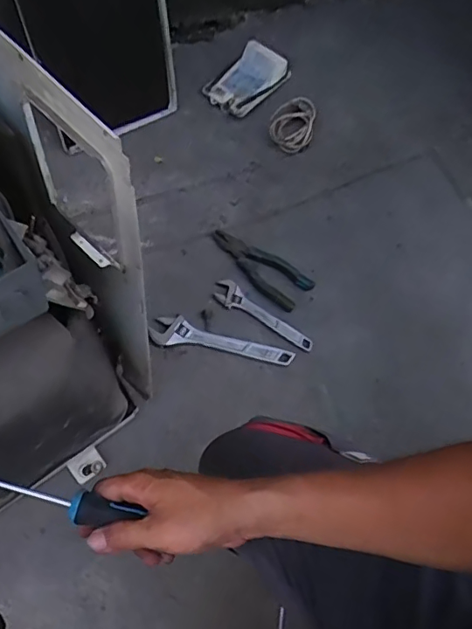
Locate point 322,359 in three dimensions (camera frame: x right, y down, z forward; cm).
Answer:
(14.3, 8.1, 89.6)

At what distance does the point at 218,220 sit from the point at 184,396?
1.123 feet

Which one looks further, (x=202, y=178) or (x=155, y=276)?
(x=202, y=178)

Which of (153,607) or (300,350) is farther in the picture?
(300,350)

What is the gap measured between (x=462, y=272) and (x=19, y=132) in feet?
2.36

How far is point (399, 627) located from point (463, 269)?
62.7cm

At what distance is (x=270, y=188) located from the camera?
103.4 centimetres

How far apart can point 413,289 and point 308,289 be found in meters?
0.17

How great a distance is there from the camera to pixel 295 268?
3.127 feet

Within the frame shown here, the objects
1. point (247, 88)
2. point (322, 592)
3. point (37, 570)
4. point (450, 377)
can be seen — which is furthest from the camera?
point (247, 88)

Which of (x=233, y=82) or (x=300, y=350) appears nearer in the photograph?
(x=300, y=350)

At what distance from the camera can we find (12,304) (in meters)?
0.36

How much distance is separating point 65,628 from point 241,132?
93.4 centimetres

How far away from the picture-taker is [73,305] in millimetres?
475

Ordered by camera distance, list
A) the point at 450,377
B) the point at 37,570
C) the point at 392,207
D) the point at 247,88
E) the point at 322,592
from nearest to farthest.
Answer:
the point at 322,592, the point at 37,570, the point at 450,377, the point at 392,207, the point at 247,88

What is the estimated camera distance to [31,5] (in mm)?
891

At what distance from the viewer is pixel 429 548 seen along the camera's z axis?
0.38m

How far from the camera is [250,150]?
1.08m

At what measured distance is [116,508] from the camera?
405mm

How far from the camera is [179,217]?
100.0 cm

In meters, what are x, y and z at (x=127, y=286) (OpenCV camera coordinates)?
(-0.114, -0.026, 0.540)

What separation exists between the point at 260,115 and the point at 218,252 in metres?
0.30

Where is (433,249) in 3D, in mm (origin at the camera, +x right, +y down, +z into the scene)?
(330, -102, 935)
